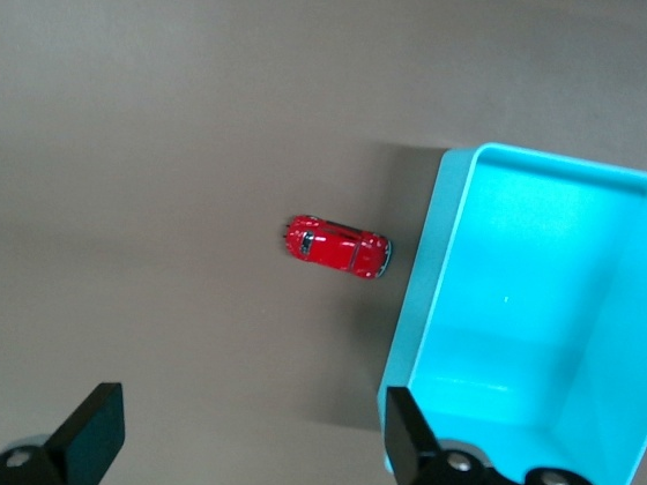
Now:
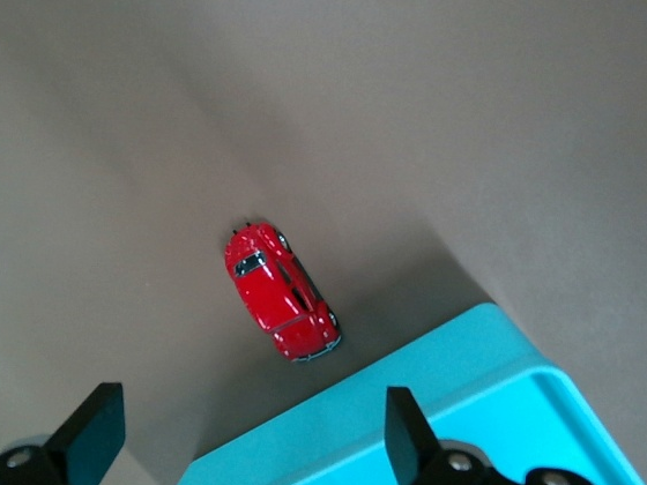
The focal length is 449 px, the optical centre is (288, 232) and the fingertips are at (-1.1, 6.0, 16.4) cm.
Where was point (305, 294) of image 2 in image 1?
[350, 232]
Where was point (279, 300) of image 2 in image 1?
[340, 247]
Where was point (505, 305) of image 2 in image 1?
[457, 144]
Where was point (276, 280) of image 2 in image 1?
[328, 237]
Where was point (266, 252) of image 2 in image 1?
[310, 229]
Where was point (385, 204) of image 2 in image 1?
[347, 151]
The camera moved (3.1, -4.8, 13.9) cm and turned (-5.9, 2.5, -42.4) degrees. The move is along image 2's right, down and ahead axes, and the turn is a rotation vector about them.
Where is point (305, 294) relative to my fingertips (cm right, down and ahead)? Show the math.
Same point in image 1: (350, 232)
Lens distortion: small
Corrected for the turn = (350, 232) rotated by (5.9, -2.5, 42.4) degrees = (332, 225)
Parallax in y = 225 − 294 = -69 px
Pixels from centre = 225 − 232 = -7 px
Depth = (focal length × move down − pixels from centre × move ahead) ÷ parallax = (449 × (-4.8) − (-7) × 13.9) ÷ (-69) = (-2155.2 − (-97.3)) ÷ (-69) = -2057.9 ÷ (-69) = 29.8 cm
Right of the camera = (x − centre x) × depth ÷ focal length = (305 − 288) × 29.8 ÷ 449 = 1.1 cm
Down from the camera = (y − centre y) × depth ÷ focal length = (294 − 232) × 29.8 ÷ 449 = 4.1 cm
Offset = (right, down, depth) − fingertips = (1.1, 4.1, 29.8) − (-1.1, 6.0, 16.4) = (2.2, -1.9, 13.4) cm
Between the fingers? no
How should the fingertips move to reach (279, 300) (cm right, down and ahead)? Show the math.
Same point in image 1: (340, 247)
Lens distortion: small
Corrected for the turn = (340, 247) rotated by (5.9, -2.5, 42.4) degrees = (315, 229)
Parallax in y = 229 − 300 = -71 px
Pixels from centre = 229 − 232 = -3 px
Depth = (focal length × move down − pixels from centre × move ahead) ÷ parallax = (449 × (-4.8) − (-3) × 13.9) ÷ (-71) = (-2155.2 − (-41.7)) ÷ (-71) = -2113.5 ÷ (-71) = 29.8 cm
Right of the camera = (x − centre x) × depth ÷ focal length = (279 − 288) × 29.8 ÷ 449 = -0.6 cm
Down from the camera = (y − centre y) × depth ÷ focal length = (300 − 232) × 29.8 ÷ 449 = 4.5 cm
Offset = (right, down, depth) − fingertips = (-0.6, 4.5, 29.8) − (-1.1, 6.0, 16.4) = (0.5, -1.5, 13.4) cm
Between the fingers? no
